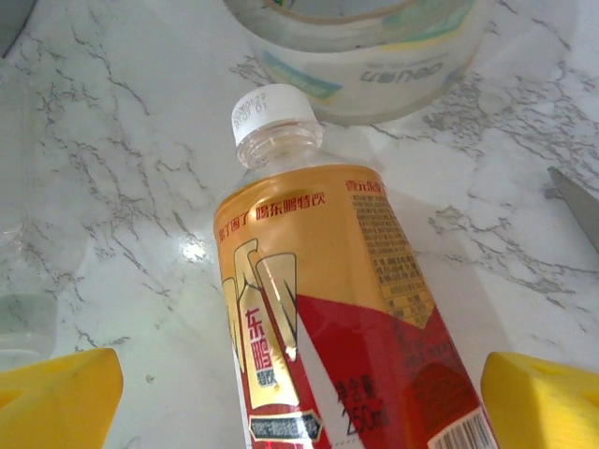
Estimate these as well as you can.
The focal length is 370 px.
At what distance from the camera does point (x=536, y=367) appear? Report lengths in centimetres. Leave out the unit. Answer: 8.0
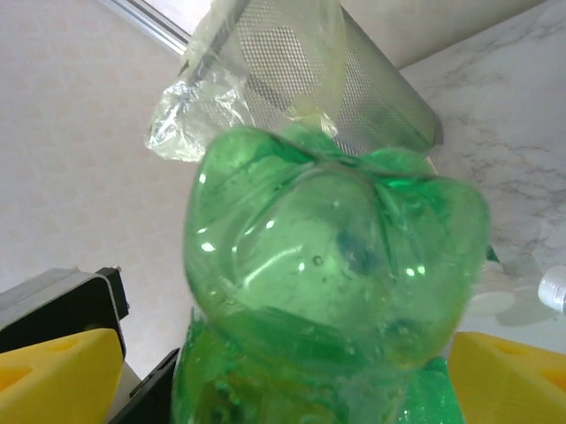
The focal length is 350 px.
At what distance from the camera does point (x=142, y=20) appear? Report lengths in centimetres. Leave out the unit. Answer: 67.8
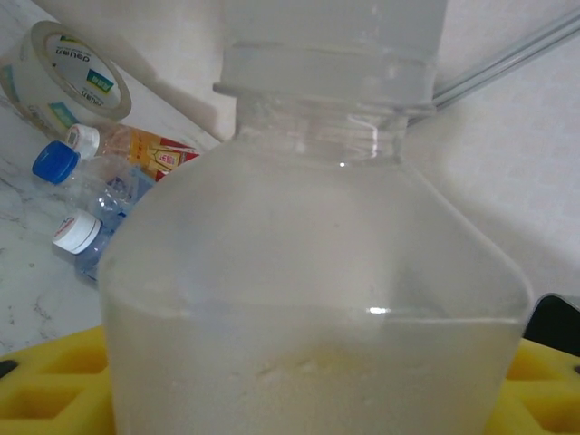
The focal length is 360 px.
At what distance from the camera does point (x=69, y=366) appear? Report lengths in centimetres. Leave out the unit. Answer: 6.4
